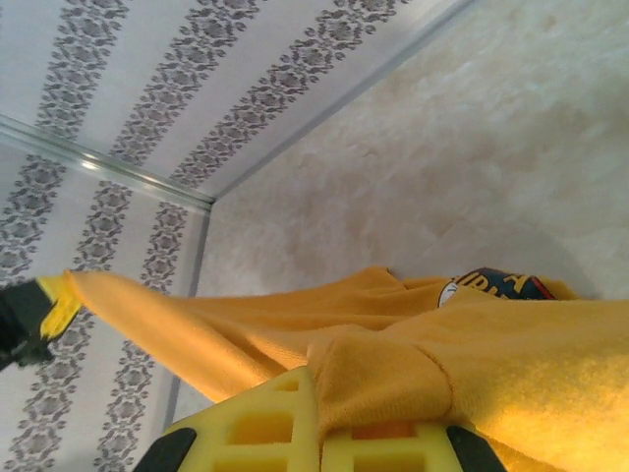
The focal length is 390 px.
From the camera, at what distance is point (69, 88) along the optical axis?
658 millimetres

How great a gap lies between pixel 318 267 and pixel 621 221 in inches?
13.04

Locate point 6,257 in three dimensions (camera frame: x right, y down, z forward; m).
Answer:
(-0.562, 0.031, 0.697)

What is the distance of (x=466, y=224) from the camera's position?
1.181ft

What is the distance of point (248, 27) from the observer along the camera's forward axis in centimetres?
52.9

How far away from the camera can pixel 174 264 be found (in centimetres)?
89.6

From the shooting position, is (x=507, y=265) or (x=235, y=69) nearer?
(x=507, y=265)

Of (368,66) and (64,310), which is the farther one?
(368,66)

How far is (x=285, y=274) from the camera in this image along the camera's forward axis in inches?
22.70

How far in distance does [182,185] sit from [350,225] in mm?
573

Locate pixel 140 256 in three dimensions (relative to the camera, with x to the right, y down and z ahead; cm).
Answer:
(-38.6, 3.5, 85.1)

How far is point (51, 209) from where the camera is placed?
76.2 cm

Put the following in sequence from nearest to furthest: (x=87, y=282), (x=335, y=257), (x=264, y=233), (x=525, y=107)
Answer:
(x=525, y=107), (x=87, y=282), (x=335, y=257), (x=264, y=233)

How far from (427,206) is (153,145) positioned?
2.002 feet

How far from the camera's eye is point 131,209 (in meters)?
0.864

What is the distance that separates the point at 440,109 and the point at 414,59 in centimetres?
10.6

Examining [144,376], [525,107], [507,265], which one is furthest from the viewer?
[144,376]

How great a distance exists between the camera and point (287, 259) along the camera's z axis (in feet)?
1.919

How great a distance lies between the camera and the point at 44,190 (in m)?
0.763

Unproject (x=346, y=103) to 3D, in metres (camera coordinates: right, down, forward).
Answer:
(0.049, -0.210, 0.596)

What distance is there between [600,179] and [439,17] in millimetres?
311

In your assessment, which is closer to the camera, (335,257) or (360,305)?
(360,305)

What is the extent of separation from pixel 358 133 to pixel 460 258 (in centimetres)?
25.9
